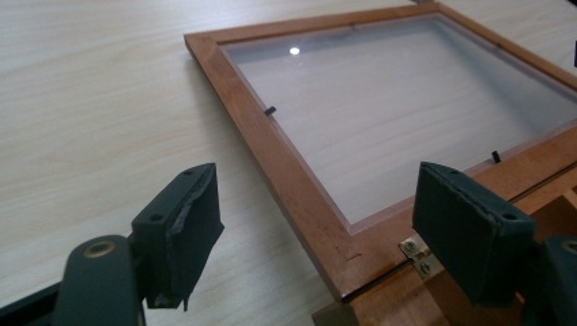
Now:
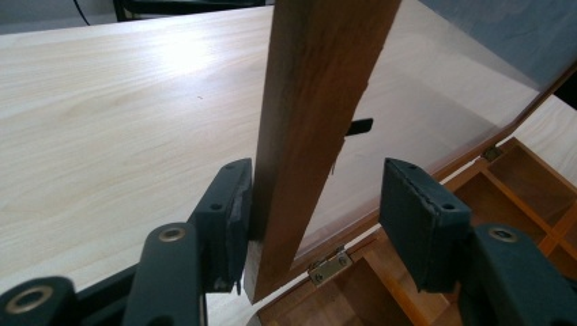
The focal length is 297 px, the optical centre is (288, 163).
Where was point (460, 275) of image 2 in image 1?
on the gripper
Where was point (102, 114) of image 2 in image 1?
[151, 62]
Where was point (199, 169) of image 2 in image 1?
hidden
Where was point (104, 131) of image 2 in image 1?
[153, 80]
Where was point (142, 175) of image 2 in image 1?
[194, 133]
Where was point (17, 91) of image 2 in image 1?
[63, 31]
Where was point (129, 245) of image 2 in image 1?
hidden
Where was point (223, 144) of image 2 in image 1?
[284, 105]
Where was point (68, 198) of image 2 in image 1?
[114, 152]
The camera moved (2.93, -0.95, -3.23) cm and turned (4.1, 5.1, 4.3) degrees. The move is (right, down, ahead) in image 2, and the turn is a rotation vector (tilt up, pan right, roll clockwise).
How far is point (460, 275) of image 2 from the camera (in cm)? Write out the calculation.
Match in image 1: it moves with the camera, so can't triangulate
Depth ≈ 6.8 cm
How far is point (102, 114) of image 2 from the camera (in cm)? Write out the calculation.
Match in image 1: (151, 62)
Lens distortion: small
With the camera's turn undone = (151, 62) rotated by (-4.1, -5.1, -4.3) degrees = (114, 93)
Shift in y = 93 − 114 = -21 px
Pixels from centre = 93 − 163 = -70 px
Depth = (focal length × move down − pixels from centre × move ahead) / shift = (297 × (-0.95) − (-70) × (-3.23)) / (-21) = (-282.15 − 226.1) / (-21) = -508.25 / (-21) = 24.2 cm
